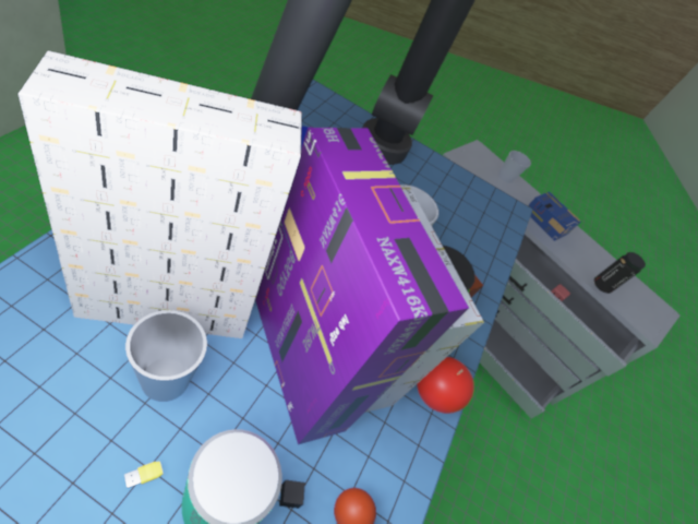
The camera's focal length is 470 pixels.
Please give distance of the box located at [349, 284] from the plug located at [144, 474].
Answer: Around 27.6cm, point to point.
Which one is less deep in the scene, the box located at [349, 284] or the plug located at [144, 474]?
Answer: The box is nearer.
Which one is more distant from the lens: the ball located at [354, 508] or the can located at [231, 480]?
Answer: That's the ball.
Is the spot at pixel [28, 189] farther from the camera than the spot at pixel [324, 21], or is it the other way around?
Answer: The spot at pixel [28, 189] is the more distant one.
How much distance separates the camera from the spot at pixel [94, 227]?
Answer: Roughly 38.9cm from the viewpoint.
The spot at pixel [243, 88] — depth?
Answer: I'd estimate 220.2cm.
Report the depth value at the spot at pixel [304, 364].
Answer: The depth is 45.7cm.
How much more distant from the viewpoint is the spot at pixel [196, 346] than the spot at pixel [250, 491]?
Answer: About 10.8cm.
